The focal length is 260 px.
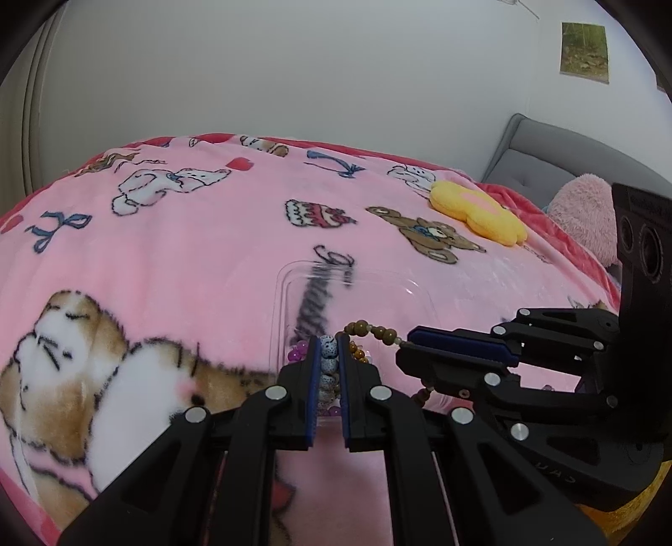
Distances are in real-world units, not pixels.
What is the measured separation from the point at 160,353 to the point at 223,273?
0.11m

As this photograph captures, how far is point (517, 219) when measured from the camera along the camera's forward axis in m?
0.60

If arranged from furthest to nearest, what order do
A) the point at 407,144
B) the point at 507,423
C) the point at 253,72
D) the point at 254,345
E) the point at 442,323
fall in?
the point at 407,144
the point at 253,72
the point at 442,323
the point at 254,345
the point at 507,423

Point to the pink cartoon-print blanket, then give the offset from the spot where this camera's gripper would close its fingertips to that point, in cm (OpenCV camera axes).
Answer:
(189, 252), offset (-15.9, -6.7, 12.3)

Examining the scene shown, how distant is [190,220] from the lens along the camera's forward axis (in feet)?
1.00

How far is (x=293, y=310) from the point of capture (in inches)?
9.00

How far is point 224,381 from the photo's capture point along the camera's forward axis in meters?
0.16

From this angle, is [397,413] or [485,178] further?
[485,178]

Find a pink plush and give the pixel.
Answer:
(584, 214)

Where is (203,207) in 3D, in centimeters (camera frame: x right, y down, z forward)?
(-19.8, -11.5, 34.9)

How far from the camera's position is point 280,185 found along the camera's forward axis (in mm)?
479

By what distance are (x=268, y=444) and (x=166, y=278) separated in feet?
0.71

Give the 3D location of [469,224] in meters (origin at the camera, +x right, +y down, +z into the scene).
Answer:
(0.330, -0.140, 0.551)

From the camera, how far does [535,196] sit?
920 mm

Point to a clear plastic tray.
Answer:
(420, 294)

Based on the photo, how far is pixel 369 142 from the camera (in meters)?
1.15

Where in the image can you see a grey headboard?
(546, 155)

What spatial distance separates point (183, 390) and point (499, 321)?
34.9 cm

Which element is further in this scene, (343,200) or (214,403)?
(343,200)

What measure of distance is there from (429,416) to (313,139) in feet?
4.19

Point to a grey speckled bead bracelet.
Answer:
[328,356]

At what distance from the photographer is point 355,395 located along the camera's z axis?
3.17 inches

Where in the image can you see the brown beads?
(379, 332)
